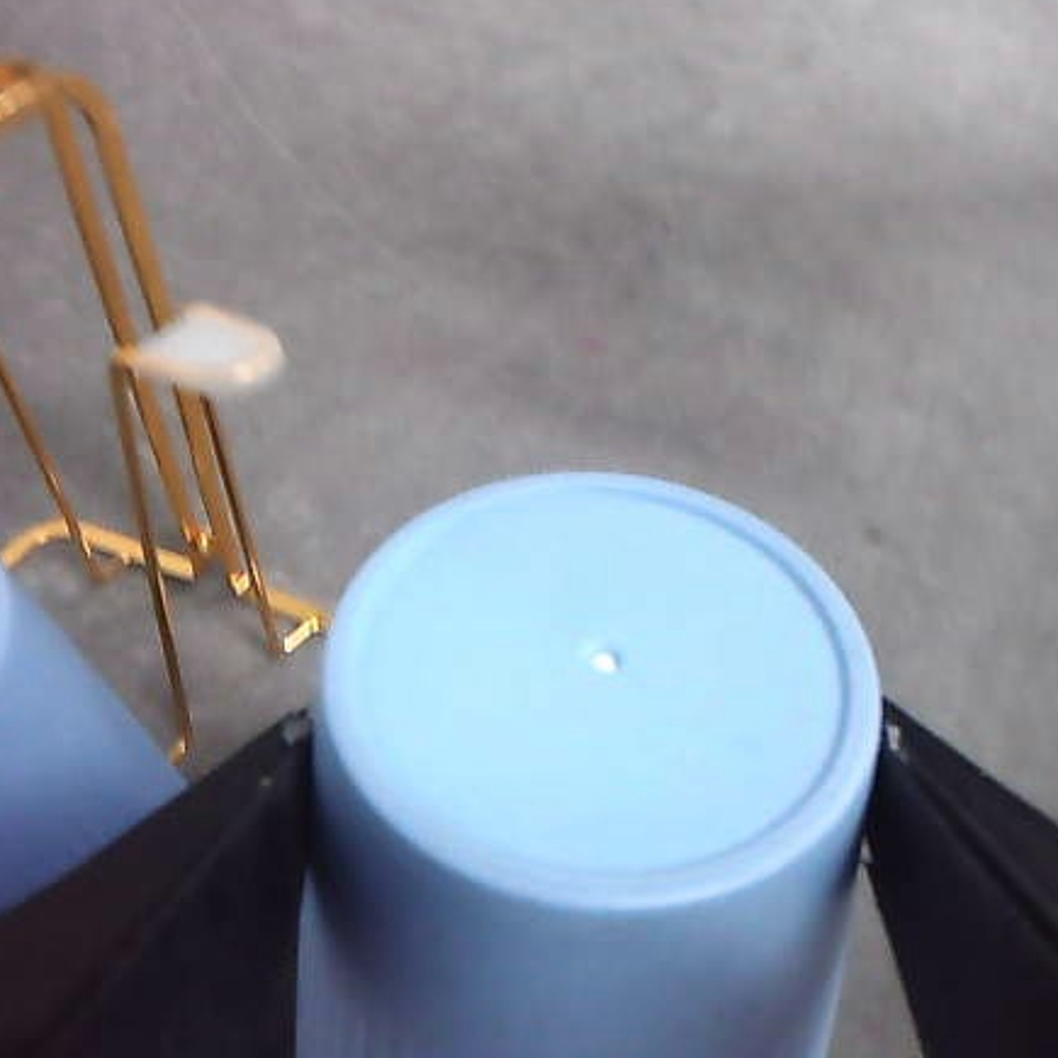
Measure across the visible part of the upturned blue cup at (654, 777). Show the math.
Real size ~ 5.2 cm
Edges: (315, 756), (868, 791)
Size in pixels = sqrt((868 - 315)**2 + (791 - 756)**2) = 554 px
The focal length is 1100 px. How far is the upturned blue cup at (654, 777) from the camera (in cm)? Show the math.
Depth = focal length * real size / size in pixels = 1100 * 5.2 / 554 = 10.3 cm
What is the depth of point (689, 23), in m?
0.625
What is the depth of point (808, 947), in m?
0.103
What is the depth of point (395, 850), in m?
0.096
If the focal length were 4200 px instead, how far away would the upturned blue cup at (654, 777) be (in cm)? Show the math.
Depth = focal length * real size / size in pixels = 4200 * 5.2 / 554 = 39.4 cm
